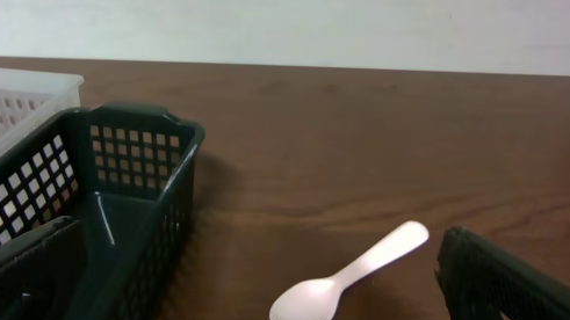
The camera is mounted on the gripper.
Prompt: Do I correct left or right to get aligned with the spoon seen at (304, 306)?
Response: My answer: right.

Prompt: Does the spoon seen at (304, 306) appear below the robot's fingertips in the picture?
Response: Yes.

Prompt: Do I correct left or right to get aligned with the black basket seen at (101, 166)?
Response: My answer: left.

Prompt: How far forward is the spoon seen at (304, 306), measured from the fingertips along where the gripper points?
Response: About 10.7 centimeters, forward only.

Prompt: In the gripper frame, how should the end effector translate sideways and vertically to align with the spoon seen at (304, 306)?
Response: You'd move 3.1 centimeters right and 15.5 centimeters down.

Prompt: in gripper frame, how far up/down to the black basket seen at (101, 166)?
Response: Shift 10.8 centimeters down.

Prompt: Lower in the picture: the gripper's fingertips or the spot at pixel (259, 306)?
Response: The spot at pixel (259, 306) is lower in the picture.

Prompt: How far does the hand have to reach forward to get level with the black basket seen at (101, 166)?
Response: 21.0 centimeters from the fingertips.

